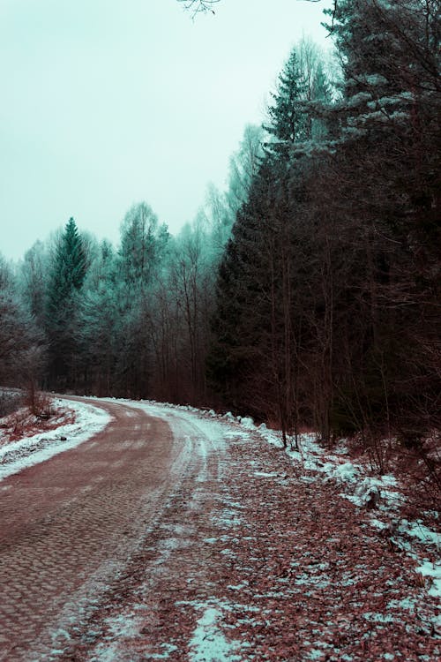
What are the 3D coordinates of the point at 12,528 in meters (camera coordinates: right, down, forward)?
(-2.35, 2.23, 5.53)

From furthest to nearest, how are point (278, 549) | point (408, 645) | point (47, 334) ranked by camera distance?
point (47, 334), point (278, 549), point (408, 645)

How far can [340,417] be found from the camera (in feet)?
40.2

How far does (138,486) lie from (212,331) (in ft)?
63.8

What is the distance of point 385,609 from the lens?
3553mm

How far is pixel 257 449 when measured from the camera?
12266 mm

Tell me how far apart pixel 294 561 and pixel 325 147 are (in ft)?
45.0

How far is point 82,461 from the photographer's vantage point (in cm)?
1031

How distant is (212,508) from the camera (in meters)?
6.39

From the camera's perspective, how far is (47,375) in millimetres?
56500

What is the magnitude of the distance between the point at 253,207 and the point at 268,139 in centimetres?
1536

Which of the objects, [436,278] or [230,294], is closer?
[436,278]

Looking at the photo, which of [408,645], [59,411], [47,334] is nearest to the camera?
[408,645]

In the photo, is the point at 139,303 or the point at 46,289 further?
the point at 46,289

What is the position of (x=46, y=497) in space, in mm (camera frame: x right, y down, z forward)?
(-2519, 2404, 7059)

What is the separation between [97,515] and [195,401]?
22242mm

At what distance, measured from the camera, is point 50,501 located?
22.2ft

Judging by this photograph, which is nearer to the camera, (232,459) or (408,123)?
(408,123)

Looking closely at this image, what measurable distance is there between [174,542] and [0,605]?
1857 millimetres

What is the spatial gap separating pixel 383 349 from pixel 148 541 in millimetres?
6467

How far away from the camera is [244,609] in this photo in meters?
3.55

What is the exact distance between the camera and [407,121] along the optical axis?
30.7 ft

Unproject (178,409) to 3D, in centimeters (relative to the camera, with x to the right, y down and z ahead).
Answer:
(-233, 434, 2716)
